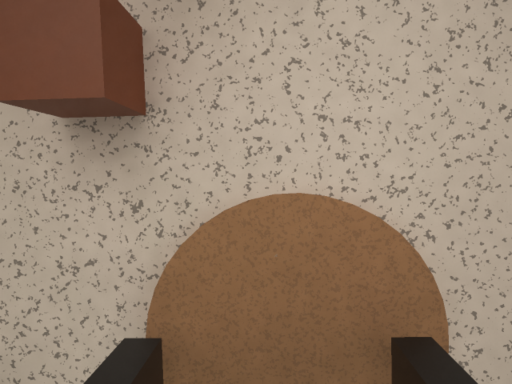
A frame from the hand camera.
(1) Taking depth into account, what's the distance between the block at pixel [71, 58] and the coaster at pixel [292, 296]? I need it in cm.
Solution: 9.1 centimetres.
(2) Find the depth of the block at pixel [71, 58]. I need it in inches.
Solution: 3.1 inches.
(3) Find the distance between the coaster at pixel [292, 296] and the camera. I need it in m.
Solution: 0.107 metres.
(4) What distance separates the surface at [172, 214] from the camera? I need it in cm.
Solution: 11.0 centimetres.
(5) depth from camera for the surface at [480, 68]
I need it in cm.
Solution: 10.4 centimetres.
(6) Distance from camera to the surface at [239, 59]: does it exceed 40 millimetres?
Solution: Yes.
